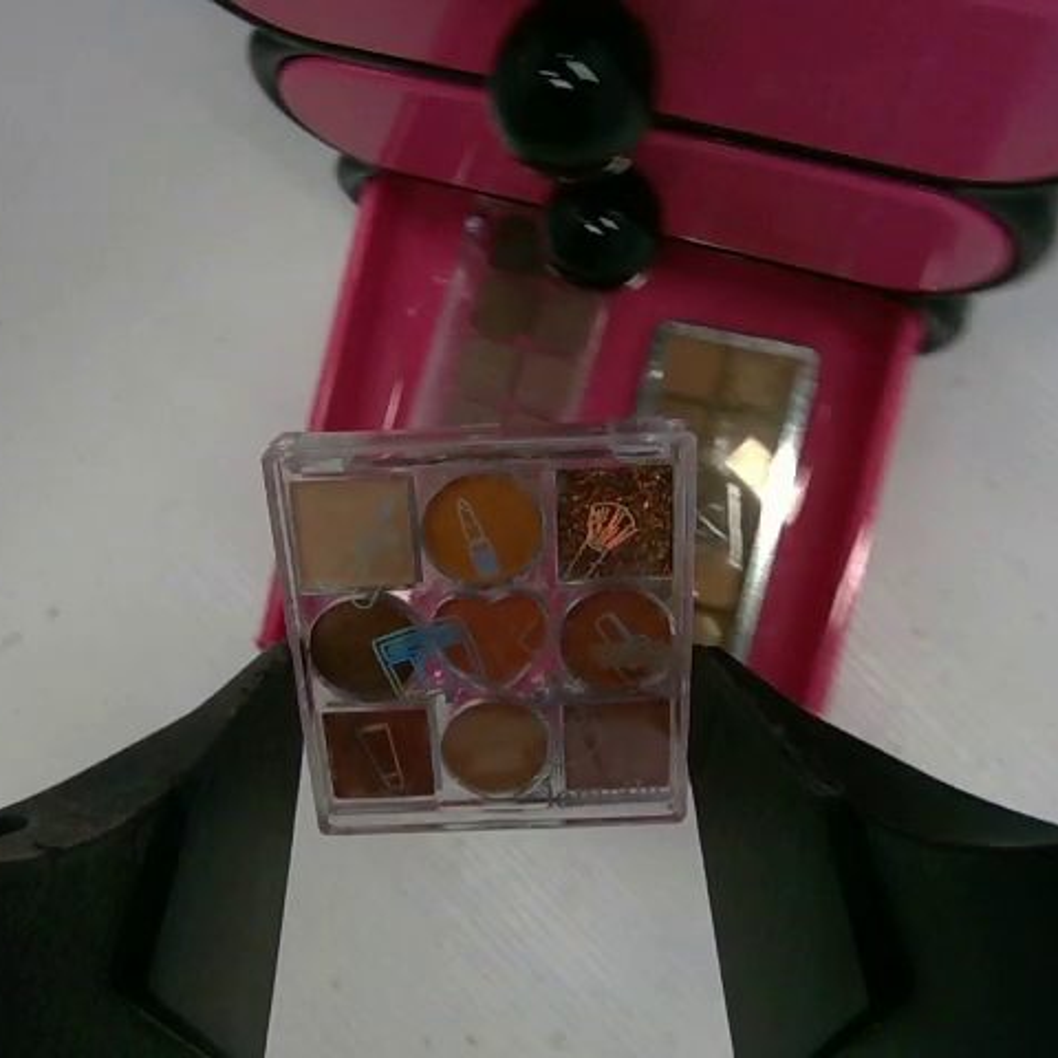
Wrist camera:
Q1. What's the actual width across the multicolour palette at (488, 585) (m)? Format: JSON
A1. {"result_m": 0.065}

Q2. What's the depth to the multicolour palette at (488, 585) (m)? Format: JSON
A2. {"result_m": 0.138}

